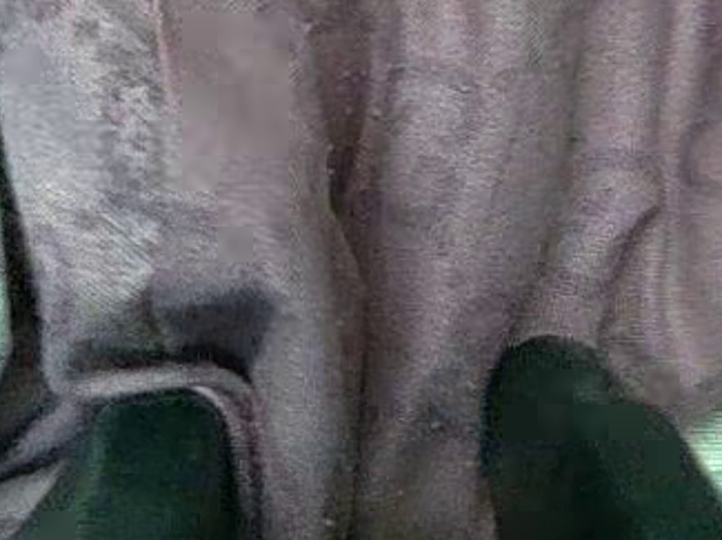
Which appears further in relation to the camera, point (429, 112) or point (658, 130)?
point (658, 130)

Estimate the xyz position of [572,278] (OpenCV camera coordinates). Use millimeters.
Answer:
(25, 1, 109)

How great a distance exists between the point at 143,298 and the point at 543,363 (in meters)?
0.04

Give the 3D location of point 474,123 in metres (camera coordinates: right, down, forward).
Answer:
(0.011, -0.015, 0.093)

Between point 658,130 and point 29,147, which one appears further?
point 658,130

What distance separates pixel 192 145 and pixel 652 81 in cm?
6.2

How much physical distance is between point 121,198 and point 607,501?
4.5cm

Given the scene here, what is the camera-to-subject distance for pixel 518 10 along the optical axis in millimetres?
107

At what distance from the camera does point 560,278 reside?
106mm

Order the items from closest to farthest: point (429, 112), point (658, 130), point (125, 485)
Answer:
1. point (125, 485)
2. point (429, 112)
3. point (658, 130)

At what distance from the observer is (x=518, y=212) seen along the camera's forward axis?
0.317 feet

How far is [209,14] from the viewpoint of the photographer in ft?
0.27

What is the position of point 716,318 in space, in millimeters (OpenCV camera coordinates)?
(47, 7, 124)

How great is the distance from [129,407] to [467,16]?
0.194 ft

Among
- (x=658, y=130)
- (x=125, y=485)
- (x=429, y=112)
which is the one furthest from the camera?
(x=658, y=130)

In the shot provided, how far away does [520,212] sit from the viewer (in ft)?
0.32

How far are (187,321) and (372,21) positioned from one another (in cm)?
4.4

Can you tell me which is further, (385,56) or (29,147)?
(385,56)

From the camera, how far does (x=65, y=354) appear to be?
0.253 ft

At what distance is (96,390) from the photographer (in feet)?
0.26

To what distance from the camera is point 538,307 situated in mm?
100

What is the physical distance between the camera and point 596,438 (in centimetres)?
7.5
